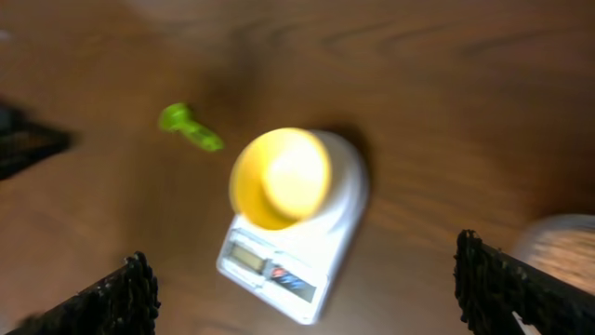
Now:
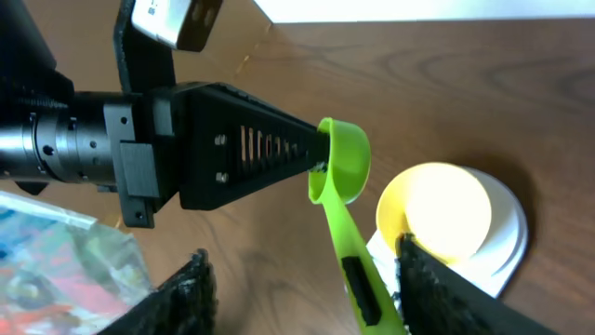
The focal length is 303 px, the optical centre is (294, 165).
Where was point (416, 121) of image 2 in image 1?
[273, 91]
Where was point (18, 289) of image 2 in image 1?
out of view
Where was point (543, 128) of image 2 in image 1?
[374, 88]
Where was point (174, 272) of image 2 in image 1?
[34, 297]
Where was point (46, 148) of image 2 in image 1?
out of view
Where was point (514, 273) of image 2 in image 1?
[361, 219]
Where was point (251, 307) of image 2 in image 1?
hidden
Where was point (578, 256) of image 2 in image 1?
[402, 195]
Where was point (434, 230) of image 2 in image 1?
[291, 194]
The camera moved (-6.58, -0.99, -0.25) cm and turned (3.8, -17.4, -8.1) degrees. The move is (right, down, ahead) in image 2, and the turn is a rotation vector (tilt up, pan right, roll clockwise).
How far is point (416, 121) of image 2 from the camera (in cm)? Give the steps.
In image 1: (273, 91)
Lens distortion: small
With the camera's turn undone = (273, 91) rotated by (-3.8, 17.4, 8.1) degrees = (375, 115)
Disparity in x = 375 - 416 = -41 px
Pixels from centre = 375 - 294 = 81 px
Depth = (focal length × move right - pixels from centre × move ahead) / disparity = (303 × (-6.58) - 81 × (-0.25)) / (-41) = (-1993.74 - (-20.25)) / (-41) = -1973.49 / (-41) = 48.1 cm
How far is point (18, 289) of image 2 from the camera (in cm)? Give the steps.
In image 1: out of view, so can't triangulate
Estimated depth ≈ 82.9 cm
